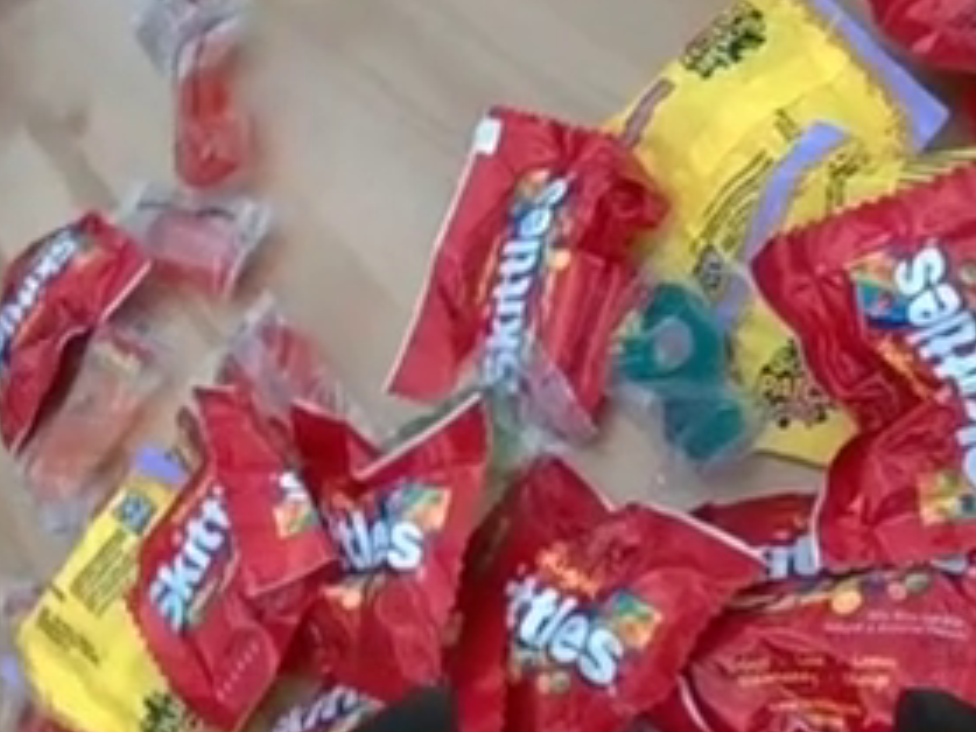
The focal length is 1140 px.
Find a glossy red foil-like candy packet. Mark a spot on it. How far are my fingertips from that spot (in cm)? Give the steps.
Where the fingertips would meet: pixel (684, 722), depth ≈ 10.9 cm
Glossy red foil-like candy packet: pixel (557, 201), depth ≈ 29.3 cm
Ahead = object depth - fingertip depth = 29.3 - 10.9 = 18.4 cm
Right of the fingertips ≈ -1.5 cm
Down from the fingertips ≈ -10.3 cm
Straight-line distance = √(ahead² + right² + down²) = √(18.4² + (-1.5)² + (-10.3)²) = 21.1 cm
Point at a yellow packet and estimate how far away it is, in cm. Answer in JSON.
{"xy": [85, 656], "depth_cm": 30.7}
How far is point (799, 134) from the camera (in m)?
0.266
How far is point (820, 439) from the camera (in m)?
0.246
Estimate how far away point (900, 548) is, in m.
0.217
